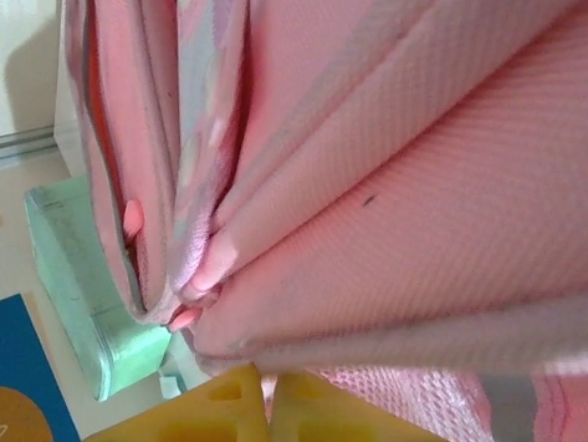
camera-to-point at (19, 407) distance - 66.6 centimeters.
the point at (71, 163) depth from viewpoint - 74.3 centimeters.
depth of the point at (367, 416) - 7.3 centimeters.
